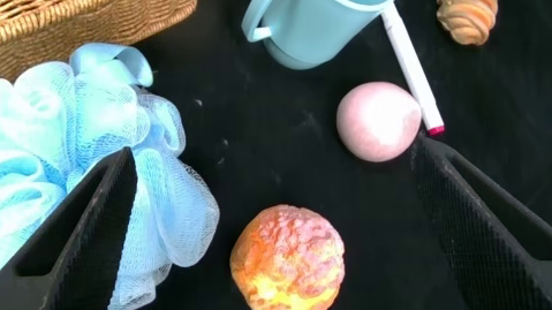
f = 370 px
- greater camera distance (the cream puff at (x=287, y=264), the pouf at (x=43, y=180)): cream puff
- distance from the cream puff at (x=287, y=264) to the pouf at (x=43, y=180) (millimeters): 141
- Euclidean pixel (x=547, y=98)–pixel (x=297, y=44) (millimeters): 352
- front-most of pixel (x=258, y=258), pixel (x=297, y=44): pixel (x=258, y=258)
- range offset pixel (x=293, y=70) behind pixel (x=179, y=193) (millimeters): 163
